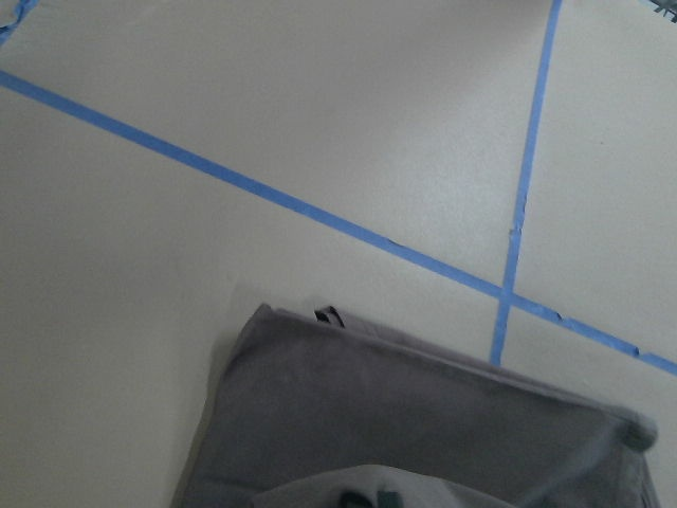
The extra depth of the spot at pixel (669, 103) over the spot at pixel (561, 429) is 0.15m.
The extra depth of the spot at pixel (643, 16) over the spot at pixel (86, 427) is 0.27m.
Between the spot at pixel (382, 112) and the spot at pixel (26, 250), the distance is 0.27m.
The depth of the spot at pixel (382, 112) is 0.40m.
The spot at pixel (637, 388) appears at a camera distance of 0.39m.
